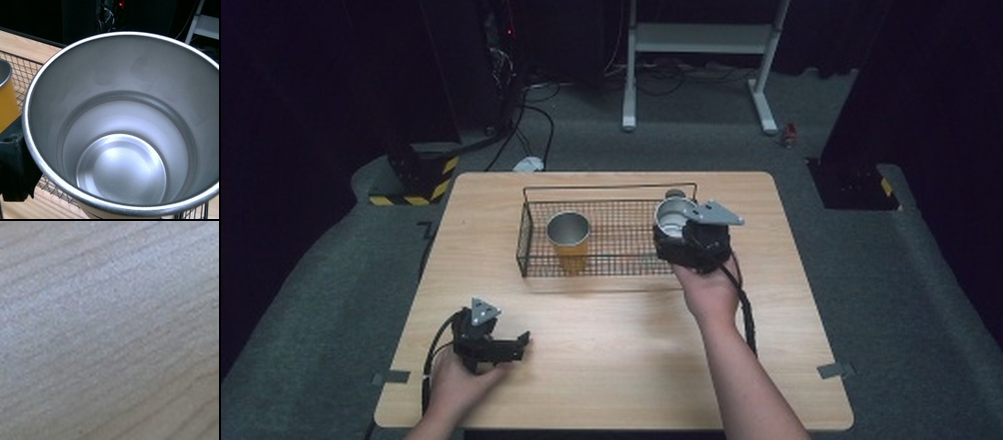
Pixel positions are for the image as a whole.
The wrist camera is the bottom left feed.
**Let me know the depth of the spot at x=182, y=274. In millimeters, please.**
113mm

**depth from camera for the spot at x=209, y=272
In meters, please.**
0.114m

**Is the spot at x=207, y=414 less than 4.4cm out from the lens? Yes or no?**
no

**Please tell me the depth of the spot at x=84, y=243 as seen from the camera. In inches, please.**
4.5in

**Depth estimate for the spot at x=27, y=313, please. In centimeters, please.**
10.5cm

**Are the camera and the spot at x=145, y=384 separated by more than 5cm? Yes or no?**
yes

